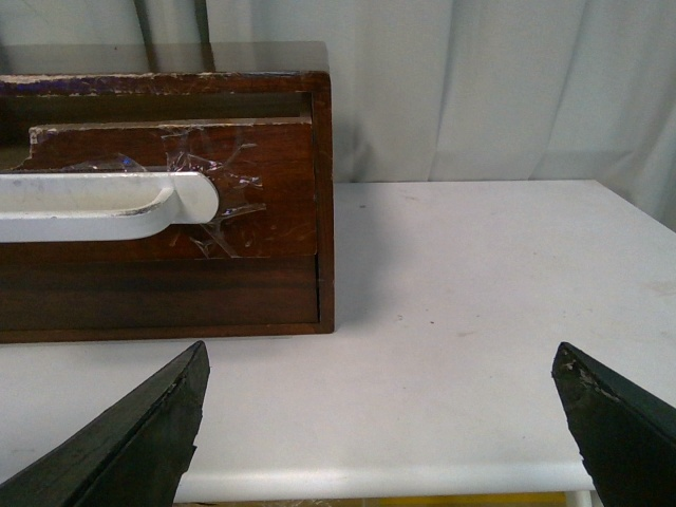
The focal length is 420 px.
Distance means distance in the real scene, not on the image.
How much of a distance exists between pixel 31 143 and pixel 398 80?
453mm

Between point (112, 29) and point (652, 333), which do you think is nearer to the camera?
point (652, 333)

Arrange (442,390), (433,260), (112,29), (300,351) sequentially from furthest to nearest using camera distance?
(112,29)
(433,260)
(300,351)
(442,390)

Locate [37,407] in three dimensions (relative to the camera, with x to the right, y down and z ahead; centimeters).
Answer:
(-22.0, 10.9, 30.4)

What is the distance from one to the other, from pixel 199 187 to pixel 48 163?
78 mm

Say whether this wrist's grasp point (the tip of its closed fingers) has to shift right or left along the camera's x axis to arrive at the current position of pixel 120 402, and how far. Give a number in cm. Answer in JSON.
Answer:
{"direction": "left", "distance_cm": 4.9}

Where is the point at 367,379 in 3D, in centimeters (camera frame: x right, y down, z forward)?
(2.2, 9.3, 32.2)

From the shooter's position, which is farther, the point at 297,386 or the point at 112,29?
the point at 112,29

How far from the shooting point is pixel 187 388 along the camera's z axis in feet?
0.293

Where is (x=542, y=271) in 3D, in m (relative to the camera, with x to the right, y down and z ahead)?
(0.218, 0.014, 0.448)

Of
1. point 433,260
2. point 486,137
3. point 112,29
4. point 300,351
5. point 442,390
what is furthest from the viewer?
point 486,137

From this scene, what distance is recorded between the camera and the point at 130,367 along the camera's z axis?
33.4 centimetres

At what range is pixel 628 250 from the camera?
48.3 centimetres

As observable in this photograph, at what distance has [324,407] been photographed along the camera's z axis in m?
0.301

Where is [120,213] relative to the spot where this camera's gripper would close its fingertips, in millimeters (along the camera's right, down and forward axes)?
(-111, -44, 98)

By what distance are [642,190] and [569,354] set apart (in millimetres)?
689

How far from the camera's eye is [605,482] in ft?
0.275

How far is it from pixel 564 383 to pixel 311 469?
208 millimetres

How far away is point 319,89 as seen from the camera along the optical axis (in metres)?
0.259

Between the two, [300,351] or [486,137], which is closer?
[300,351]

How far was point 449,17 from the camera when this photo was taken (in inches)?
20.20

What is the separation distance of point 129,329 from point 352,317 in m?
0.191

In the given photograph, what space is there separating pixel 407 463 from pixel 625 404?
213 millimetres

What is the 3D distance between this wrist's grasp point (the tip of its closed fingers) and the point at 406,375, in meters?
0.239

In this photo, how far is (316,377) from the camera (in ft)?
1.065

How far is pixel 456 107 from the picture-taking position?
1.899ft

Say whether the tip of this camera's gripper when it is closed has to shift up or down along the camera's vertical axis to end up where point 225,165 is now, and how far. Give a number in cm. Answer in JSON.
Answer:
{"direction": "up", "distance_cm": 7.3}
